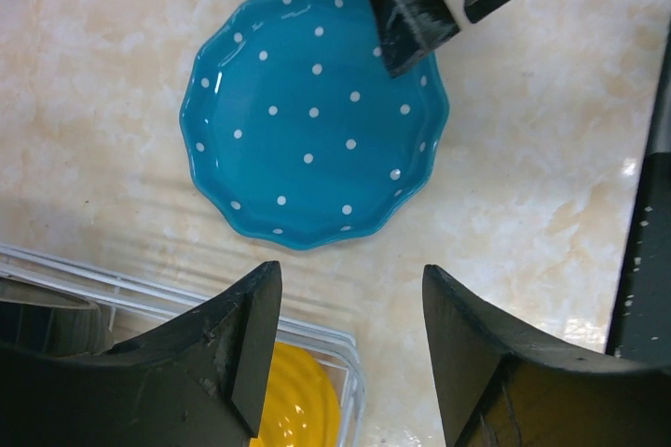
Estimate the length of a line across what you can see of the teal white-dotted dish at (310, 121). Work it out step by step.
True size ≈ 19.7 cm
Edge pixels: (180, 125), (445, 125)
Size in pixels = 445 - 180 = 265 px
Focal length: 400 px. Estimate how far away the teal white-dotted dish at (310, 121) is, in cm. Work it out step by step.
Distance from the camera = focal length * true size / size in pixels = 400 * 19.7 / 265 = 29.7 cm
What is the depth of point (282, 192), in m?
0.307
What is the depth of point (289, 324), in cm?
31.1
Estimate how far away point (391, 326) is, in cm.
29.9
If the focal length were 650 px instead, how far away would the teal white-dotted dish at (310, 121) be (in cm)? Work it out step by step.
Distance from the camera = focal length * true size / size in pixels = 650 * 19.7 / 265 = 48.3 cm
